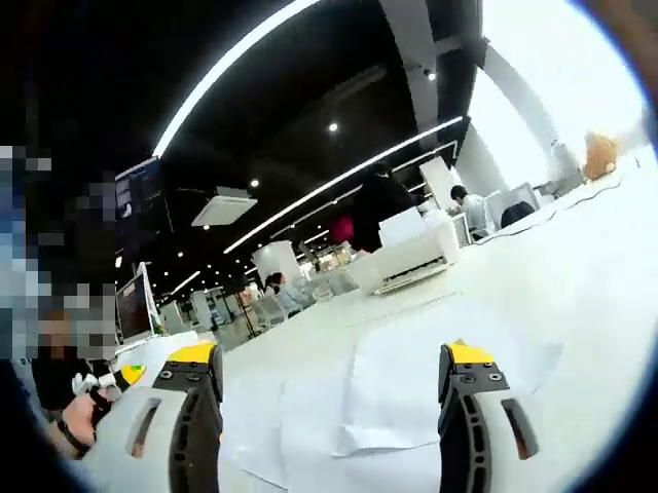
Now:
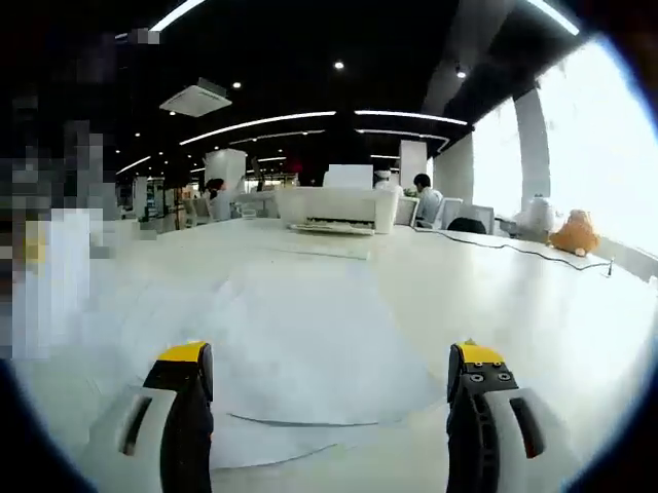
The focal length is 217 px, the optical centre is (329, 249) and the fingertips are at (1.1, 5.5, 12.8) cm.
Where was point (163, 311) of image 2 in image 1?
[314, 401]
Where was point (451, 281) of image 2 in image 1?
[532, 272]
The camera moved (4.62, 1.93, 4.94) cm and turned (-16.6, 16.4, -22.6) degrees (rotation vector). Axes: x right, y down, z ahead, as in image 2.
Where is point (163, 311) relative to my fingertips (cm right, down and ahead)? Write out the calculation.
Match in image 1: (314, 401)
Lens distortion: too large to triangulate
Depth by eye ≈ 18.3 cm
Right of the camera ≈ -18.6 cm
Down from the camera ≈ 7.0 cm
From the fingertips = (right, down, depth) − fingertips = (-18.6, 7.0, 18.3) − (1.1, 5.5, 12.8) = (-19.7, 1.5, 5.5) cm
Would the fingertips close on that exact spot? no
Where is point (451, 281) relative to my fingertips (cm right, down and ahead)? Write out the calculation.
Match in image 1: (532, 272)
Lens distortion: too large to triangulate
Depth by eye ≈ 30.3 cm
Right of the camera ≈ 19.4 cm
Down from the camera ≈ 5.1 cm
From the fingertips = (right, down, depth) − fingertips = (19.4, 5.1, 30.3) − (1.1, 5.5, 12.8) = (18.3, -0.4, 17.5) cm
Would the fingertips close on that exact spot? no
